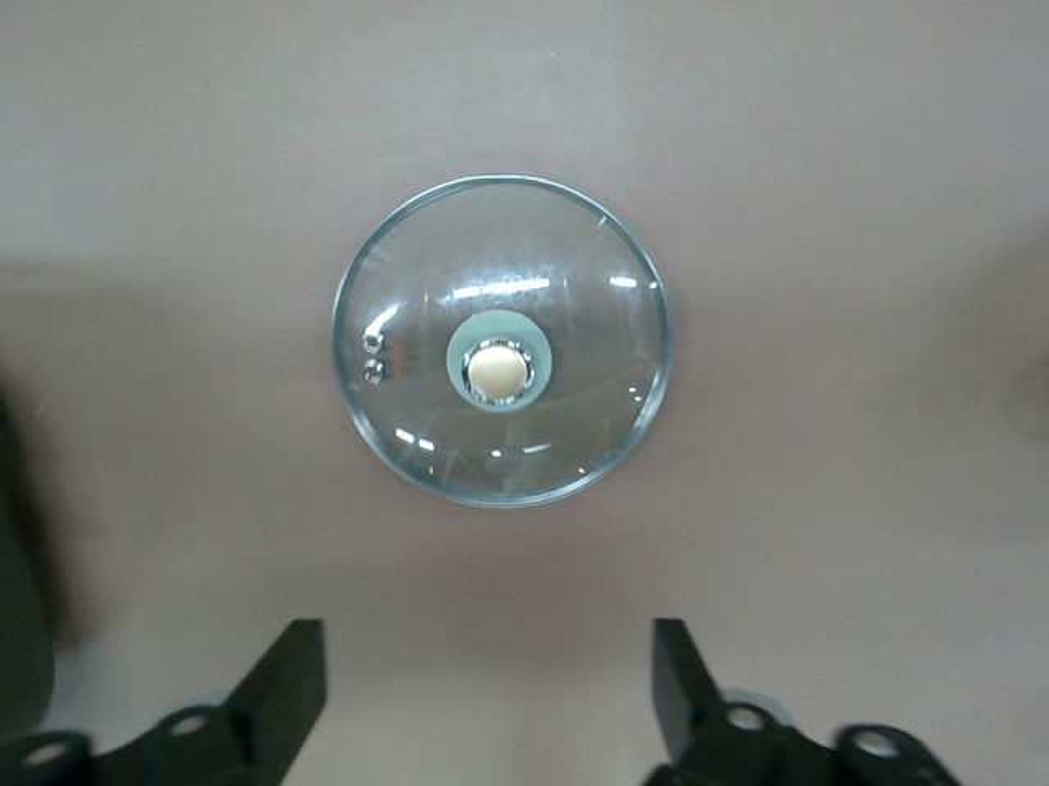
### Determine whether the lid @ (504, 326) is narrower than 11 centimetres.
No

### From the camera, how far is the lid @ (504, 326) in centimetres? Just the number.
43.2

